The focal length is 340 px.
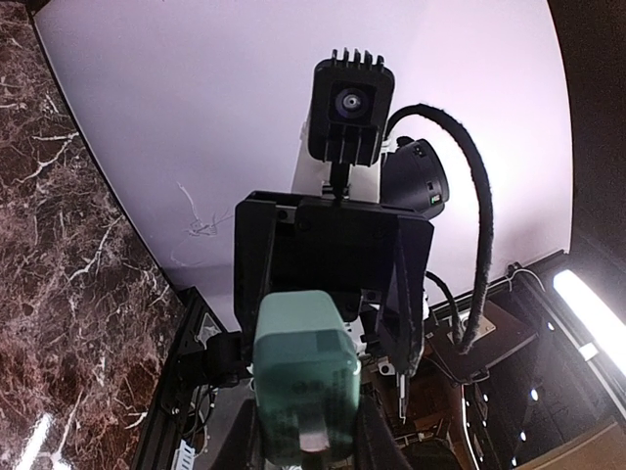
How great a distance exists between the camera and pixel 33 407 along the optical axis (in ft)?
0.833

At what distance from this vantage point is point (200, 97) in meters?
0.545

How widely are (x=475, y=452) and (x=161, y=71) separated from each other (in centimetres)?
565.7

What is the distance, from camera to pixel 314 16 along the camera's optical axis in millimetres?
486

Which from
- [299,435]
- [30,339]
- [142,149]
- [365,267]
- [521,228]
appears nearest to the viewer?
[299,435]

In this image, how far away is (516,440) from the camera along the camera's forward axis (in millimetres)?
3521

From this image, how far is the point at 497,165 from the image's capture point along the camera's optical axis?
61.3 centimetres

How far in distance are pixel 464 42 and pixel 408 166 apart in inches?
17.84

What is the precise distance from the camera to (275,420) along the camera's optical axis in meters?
0.076

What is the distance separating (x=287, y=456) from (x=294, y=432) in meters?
0.013

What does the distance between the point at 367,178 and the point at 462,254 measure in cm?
57.8

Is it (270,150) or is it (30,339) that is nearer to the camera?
(30,339)

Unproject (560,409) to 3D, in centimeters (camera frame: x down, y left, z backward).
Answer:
(208.7, -308.8, -284.4)

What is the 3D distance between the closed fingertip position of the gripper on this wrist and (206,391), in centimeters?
57.5

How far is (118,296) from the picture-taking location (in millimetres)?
480

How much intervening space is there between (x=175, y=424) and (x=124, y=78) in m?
0.621

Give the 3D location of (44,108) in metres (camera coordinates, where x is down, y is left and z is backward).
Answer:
(-0.209, 0.425, -0.406)

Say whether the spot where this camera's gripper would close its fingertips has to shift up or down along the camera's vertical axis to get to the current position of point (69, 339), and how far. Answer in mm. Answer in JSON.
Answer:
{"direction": "down", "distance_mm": 80}

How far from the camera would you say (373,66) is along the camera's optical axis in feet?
0.450

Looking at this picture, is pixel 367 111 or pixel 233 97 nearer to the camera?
pixel 367 111

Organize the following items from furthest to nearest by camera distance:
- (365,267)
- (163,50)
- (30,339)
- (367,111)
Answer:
1. (163,50)
2. (30,339)
3. (365,267)
4. (367,111)

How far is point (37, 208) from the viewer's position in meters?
0.361

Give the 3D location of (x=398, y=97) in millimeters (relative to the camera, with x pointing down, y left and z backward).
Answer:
(-250, -169, -555)

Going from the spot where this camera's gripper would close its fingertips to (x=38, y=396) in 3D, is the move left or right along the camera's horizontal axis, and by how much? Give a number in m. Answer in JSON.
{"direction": "left", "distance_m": 0.305}

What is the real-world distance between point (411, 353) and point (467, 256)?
0.686 metres

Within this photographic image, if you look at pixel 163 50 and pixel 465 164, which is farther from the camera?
pixel 465 164

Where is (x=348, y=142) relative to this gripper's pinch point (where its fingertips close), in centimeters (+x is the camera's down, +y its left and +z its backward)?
(-10.0, -1.9, -6.9)
